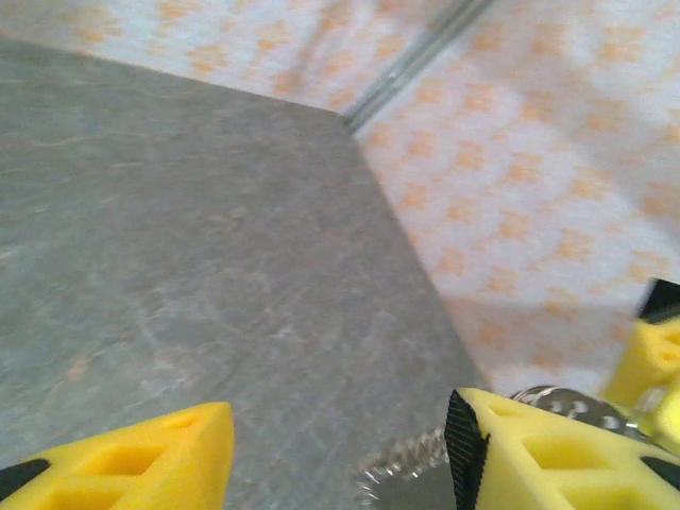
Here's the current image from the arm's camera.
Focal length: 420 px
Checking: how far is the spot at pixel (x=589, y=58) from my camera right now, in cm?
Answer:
The depth is 59.0 cm.
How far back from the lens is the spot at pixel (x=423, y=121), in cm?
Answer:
76.1 cm, roughly.
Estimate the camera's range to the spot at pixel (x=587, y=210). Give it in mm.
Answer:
That's 612 mm.
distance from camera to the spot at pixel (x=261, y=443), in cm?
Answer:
I'd estimate 38.4 cm.
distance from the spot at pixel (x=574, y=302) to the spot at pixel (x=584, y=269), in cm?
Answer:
roughly 5.3 cm
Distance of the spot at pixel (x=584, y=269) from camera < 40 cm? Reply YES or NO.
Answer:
NO.
